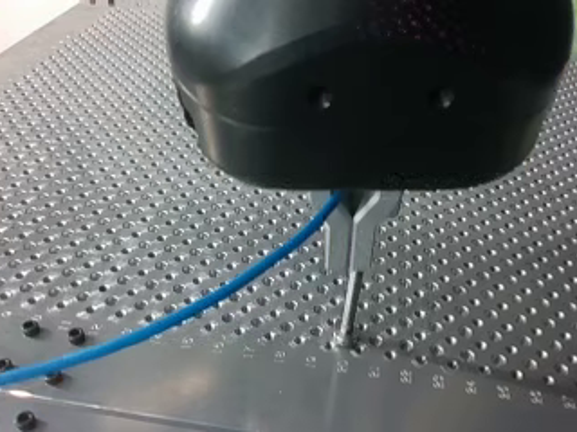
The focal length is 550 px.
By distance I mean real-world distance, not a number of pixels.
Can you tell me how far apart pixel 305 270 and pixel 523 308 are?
16.0cm

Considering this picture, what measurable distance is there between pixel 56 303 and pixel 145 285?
57 mm

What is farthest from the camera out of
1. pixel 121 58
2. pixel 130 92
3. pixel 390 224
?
pixel 121 58

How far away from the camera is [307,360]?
34.2 cm

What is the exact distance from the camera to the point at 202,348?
1.136ft

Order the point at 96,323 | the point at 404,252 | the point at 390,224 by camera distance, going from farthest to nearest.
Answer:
the point at 390,224
the point at 404,252
the point at 96,323

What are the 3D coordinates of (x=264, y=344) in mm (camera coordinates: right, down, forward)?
(-16, 83, 351)

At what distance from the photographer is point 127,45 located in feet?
2.41

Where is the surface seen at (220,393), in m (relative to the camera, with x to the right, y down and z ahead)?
(-0.040, 0.105, 0.321)

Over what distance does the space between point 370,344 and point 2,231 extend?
29.0 centimetres

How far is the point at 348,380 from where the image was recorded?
1.090ft

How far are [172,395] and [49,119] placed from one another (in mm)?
363

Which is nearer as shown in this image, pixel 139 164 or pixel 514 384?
pixel 514 384

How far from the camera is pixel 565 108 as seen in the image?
0.66 m

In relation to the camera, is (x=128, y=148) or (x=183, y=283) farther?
(x=128, y=148)

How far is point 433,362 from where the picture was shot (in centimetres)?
34.6

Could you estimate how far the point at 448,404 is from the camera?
322 millimetres

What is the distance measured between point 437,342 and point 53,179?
347mm

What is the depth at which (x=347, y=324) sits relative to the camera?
1.141 feet

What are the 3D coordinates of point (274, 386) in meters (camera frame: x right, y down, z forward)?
(-0.008, 0.102, 0.327)

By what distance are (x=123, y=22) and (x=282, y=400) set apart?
656 millimetres

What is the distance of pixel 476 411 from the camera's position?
31.9 cm

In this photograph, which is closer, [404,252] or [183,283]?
[183,283]
